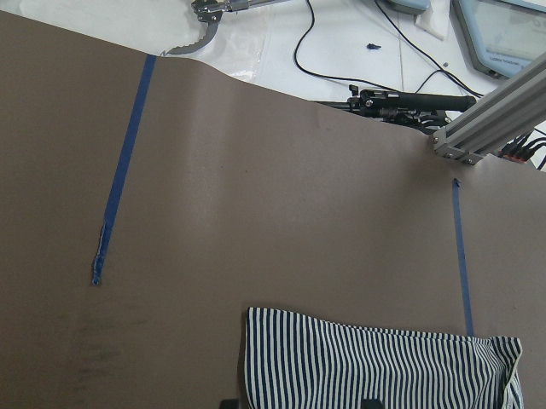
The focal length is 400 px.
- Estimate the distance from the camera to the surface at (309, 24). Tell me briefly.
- It's 69.1 centimetres away.
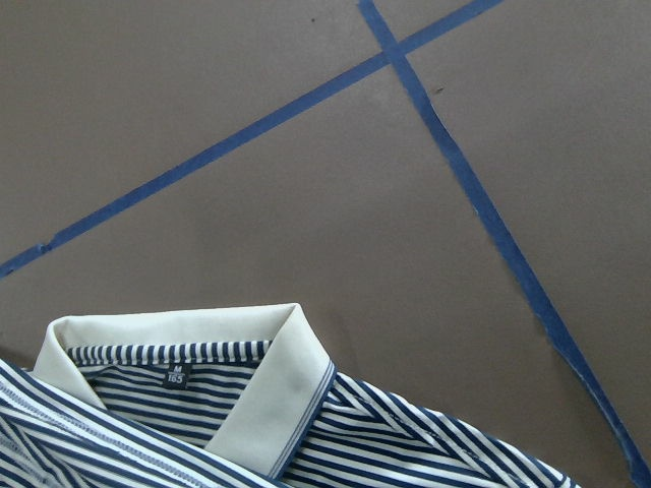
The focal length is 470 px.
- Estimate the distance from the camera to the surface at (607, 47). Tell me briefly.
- It's 26.3 centimetres away.
